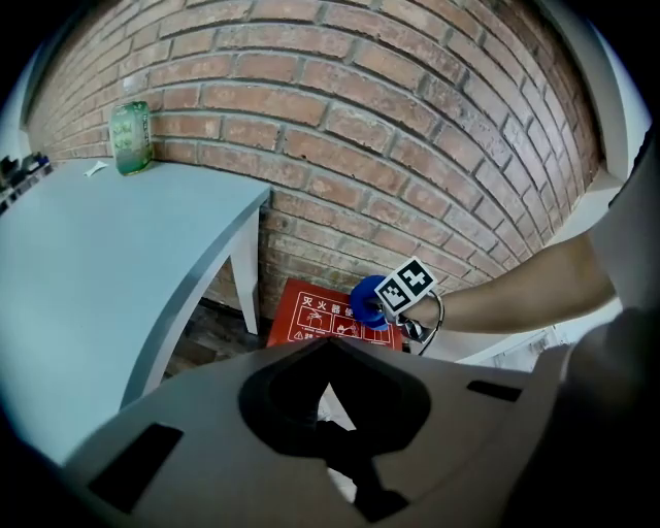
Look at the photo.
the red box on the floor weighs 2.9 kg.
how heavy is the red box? 2.9 kg
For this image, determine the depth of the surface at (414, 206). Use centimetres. The camera is separated from the surface at (414, 206) by 29.6 centimeters.
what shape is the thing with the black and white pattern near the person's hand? it's a flat square.
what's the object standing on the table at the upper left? it's a green drink can.
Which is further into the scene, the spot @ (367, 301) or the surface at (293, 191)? Between the spot @ (367, 301) and the surface at (293, 191), the greater distance from the camera belongs to the spot @ (367, 301).
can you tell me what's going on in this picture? a fisheye view shows a person's arm reaching toward a red box with chinese writing by a brick wall, next to a pale table with a green can on it.
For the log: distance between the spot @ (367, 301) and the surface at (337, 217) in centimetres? The distance from the spot @ (367, 301) to the surface at (337, 217) is 21.7 centimeters.
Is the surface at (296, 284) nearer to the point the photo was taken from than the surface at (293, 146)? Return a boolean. False
